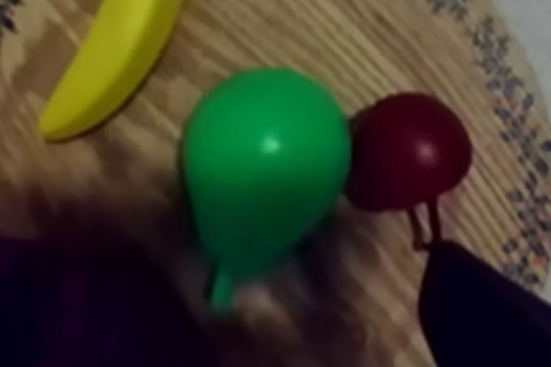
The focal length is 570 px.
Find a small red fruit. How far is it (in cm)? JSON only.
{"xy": [410, 151], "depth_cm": 21.3}
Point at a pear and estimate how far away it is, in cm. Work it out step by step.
Pixel: (265, 165)
Endpoints: (247, 71), (288, 252)
Size in the image = √((288 − 247)² + (252 − 71)²) = 186 px
Real size ≈ 7.2 cm
Distance from the camera = focal length × real size / size in the image = 570 × 7.2 / 186 = 22.1 cm
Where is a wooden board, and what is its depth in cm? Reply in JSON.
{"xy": [368, 13], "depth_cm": 26.7}
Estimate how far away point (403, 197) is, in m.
0.221
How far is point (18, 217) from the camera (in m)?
0.262
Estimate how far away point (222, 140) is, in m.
0.207
